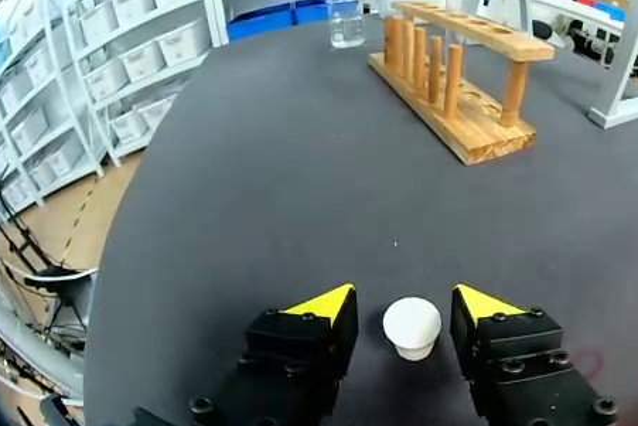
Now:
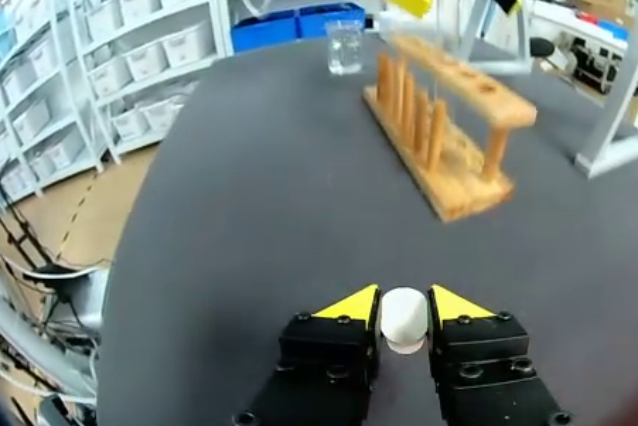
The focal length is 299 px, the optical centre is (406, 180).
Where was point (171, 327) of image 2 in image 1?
[168, 296]
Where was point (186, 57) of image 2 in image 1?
[182, 55]
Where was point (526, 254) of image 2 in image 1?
[556, 195]
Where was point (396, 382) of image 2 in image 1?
hidden
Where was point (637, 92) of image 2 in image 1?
[635, 73]
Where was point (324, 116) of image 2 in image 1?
[331, 82]
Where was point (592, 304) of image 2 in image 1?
[629, 245]
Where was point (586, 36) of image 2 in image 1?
[583, 17]
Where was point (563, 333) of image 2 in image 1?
[606, 273]
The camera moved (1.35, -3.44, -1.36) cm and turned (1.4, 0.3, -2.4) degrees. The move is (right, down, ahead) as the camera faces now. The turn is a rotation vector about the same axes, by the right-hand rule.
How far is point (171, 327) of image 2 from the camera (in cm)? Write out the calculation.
Match in image 1: (168, 296)
Lens distortion: too large to triangulate
Estimated depth ≈ 13.9 cm
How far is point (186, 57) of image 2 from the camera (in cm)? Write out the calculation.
Match in image 1: (182, 55)
Lens distortion: too large to triangulate
Estimated depth ≈ 139.5 cm
